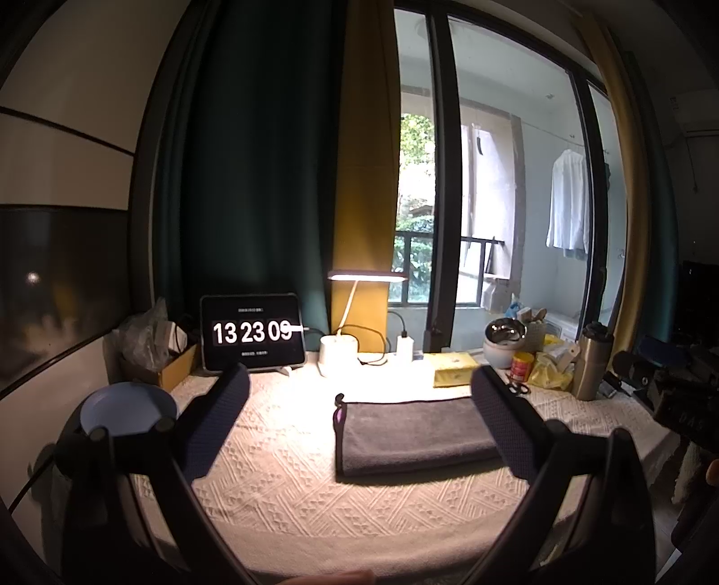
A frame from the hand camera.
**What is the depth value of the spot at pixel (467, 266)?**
Approx. 2.61 m

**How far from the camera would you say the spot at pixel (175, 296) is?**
Approx. 0.60 m

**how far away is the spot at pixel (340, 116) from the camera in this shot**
Approx. 0.55 m

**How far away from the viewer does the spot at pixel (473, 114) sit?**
Approx. 2.03 m

